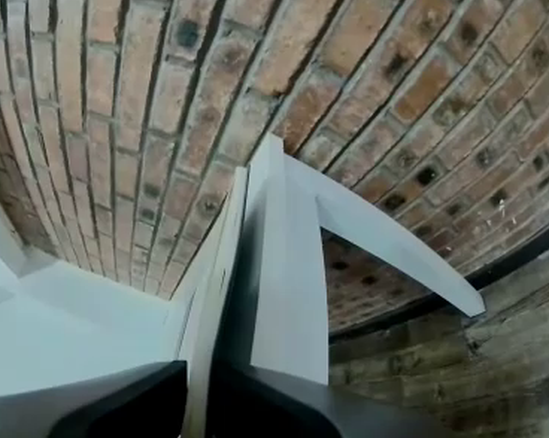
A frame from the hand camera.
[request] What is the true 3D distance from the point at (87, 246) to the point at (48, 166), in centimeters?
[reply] about 33.3 cm
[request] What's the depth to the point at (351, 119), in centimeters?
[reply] about 31.8 cm
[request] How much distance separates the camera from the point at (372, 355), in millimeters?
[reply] about 783 mm
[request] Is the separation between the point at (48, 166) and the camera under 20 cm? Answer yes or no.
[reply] no
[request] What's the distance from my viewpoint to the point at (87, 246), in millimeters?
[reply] about 569 mm
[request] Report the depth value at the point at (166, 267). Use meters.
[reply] about 0.617 m
